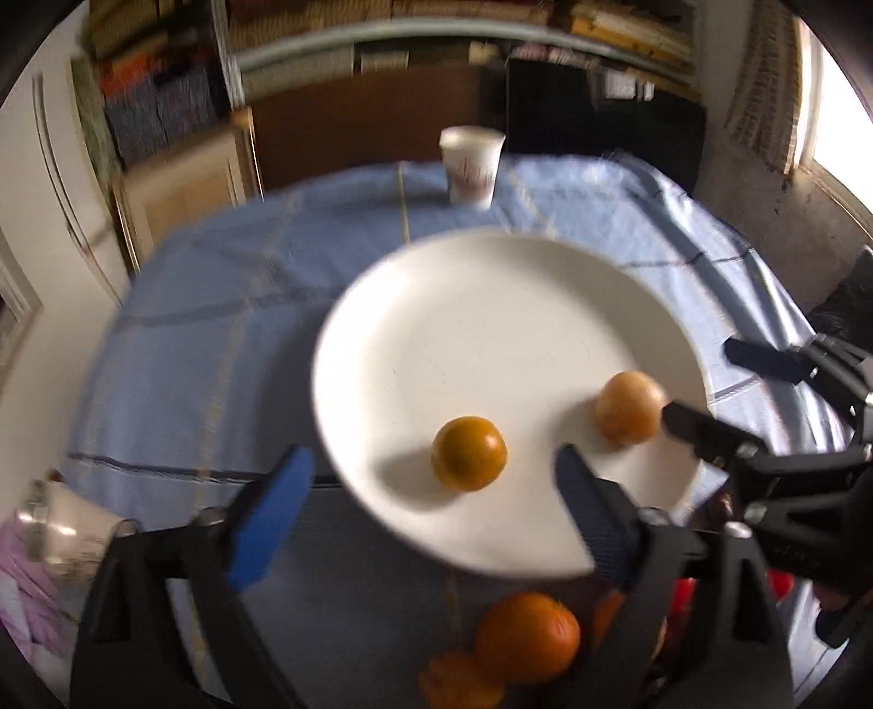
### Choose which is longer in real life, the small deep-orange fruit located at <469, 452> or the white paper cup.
white paper cup

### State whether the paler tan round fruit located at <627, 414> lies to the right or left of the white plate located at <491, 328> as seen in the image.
right

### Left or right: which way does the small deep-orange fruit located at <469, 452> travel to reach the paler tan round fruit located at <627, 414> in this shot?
right

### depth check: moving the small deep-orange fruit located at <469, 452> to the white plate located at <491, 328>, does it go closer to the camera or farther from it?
farther

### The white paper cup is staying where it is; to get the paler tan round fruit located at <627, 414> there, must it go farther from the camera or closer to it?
farther

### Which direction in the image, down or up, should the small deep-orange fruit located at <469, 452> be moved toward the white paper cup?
up

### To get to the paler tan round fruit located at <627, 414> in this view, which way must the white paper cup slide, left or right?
right

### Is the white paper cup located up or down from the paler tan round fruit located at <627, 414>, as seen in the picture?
up

